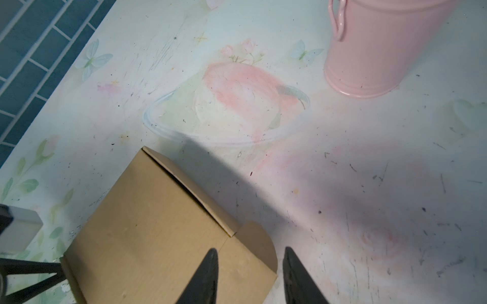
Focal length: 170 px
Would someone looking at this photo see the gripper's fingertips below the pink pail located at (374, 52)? yes
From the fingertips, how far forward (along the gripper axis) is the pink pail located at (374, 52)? 12.5 centimeters
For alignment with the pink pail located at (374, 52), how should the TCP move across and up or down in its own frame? 12.2 centimeters to the right, then 9.9 centimeters up
